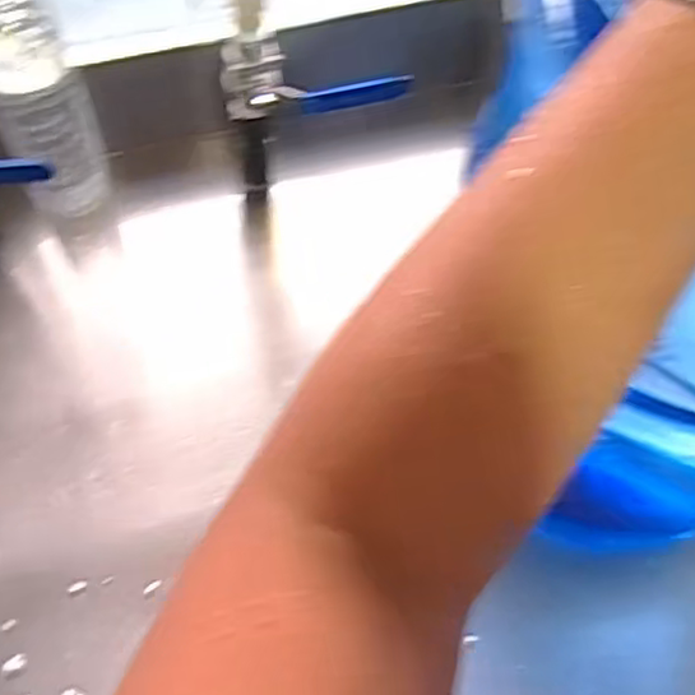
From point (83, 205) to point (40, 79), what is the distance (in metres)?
0.143

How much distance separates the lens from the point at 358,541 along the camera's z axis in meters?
0.200

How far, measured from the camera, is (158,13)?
0.698m

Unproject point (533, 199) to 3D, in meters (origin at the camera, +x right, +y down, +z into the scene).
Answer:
(0.044, -0.036, 0.202)

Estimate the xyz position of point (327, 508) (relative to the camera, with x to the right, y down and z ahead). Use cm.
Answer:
(-0.6, 4.0, 20.3)

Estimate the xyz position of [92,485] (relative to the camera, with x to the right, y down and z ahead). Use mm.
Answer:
(-186, 100, 571)

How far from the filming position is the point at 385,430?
20.3 centimetres

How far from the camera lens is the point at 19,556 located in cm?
53.7

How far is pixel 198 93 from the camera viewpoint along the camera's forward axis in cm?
74.5

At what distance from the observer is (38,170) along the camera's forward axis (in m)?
0.522

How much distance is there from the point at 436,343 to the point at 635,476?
17.17 inches

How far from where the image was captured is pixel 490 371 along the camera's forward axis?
0.659ft

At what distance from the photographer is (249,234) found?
75.1cm

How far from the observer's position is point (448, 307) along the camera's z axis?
0.661 ft
